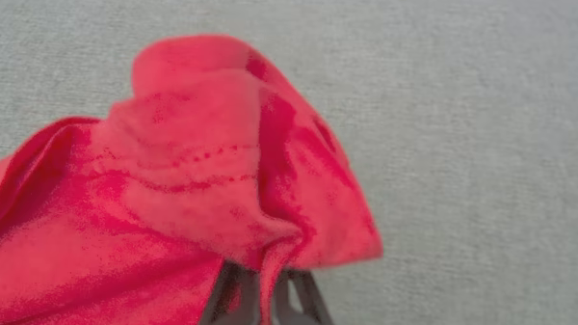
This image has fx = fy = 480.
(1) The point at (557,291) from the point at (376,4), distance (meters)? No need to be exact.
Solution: 0.19 m.
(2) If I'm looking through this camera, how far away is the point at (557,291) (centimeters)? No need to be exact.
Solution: 21 cm.
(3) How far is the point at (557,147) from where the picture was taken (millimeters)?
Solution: 249 mm.
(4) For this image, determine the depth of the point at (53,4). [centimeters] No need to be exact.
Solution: 29 cm.
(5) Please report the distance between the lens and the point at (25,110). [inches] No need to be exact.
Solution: 10 in.
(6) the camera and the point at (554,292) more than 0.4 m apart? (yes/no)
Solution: No.
